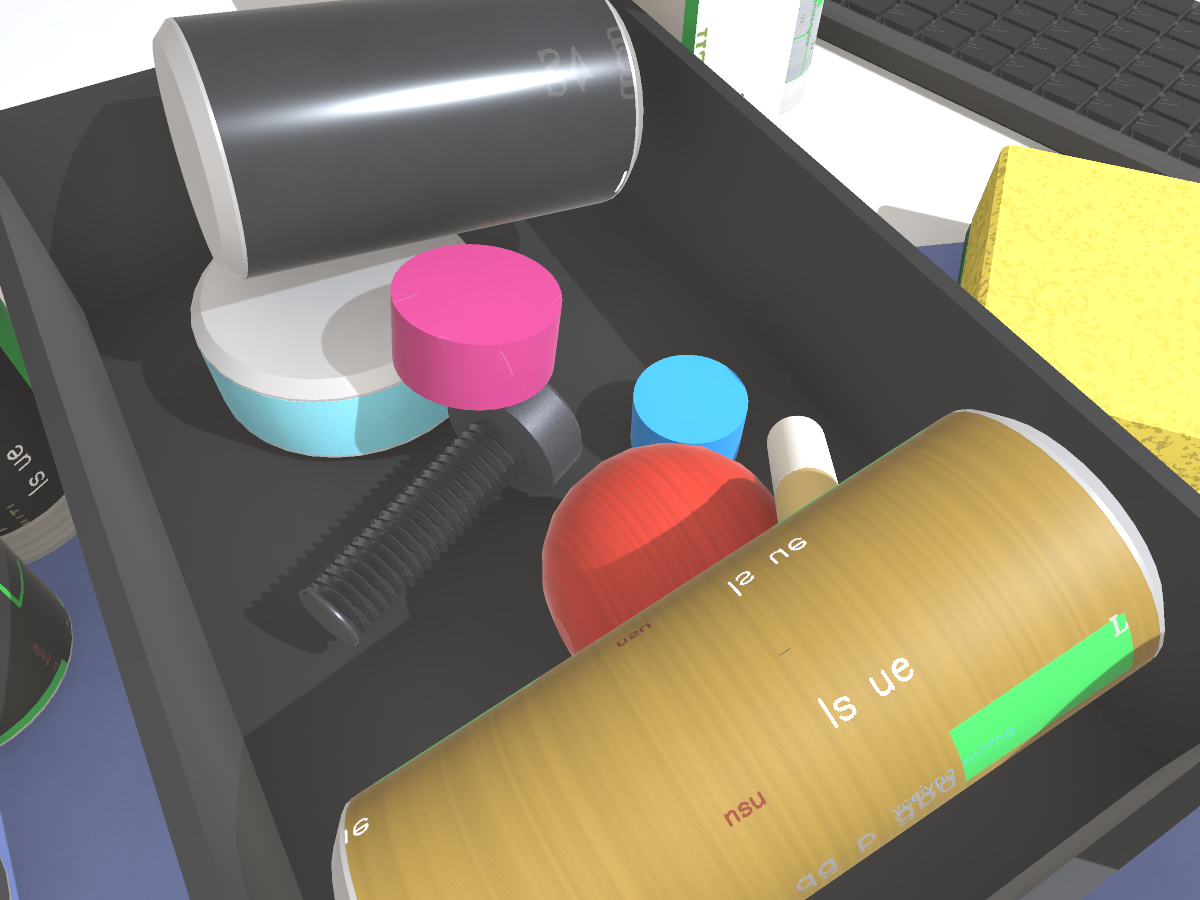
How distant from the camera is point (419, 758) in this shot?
0.16 metres

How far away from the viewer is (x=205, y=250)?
1.069 feet

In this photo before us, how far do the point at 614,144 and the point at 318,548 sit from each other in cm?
14.3

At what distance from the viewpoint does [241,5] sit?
442 mm

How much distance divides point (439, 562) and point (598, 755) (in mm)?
133

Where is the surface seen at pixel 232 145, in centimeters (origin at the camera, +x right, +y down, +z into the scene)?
(-8.6, -7.1, 22.1)

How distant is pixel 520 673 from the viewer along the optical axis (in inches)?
9.62

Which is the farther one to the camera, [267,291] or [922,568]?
[267,291]

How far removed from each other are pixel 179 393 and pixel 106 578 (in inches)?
5.23

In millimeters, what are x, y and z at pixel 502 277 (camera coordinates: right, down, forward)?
(-26, -46, 249)

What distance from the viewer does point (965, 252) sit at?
0.34 metres

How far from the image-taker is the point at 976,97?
391mm

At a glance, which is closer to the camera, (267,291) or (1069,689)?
(1069,689)

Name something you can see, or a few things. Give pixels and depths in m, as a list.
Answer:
- bolt (444, 507): 0.244 m
- cylinder (689, 405): 0.272 m

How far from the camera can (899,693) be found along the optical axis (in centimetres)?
13.8

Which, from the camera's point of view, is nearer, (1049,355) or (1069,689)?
(1069,689)

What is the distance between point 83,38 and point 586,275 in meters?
0.28

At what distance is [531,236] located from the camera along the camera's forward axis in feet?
1.13
